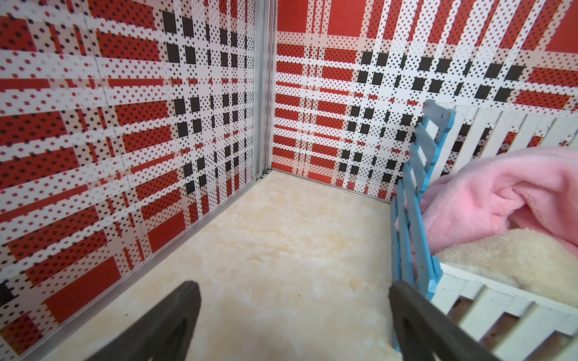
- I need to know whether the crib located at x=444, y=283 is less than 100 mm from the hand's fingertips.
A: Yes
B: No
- B
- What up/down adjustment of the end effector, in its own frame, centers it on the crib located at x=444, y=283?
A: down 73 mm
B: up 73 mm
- A
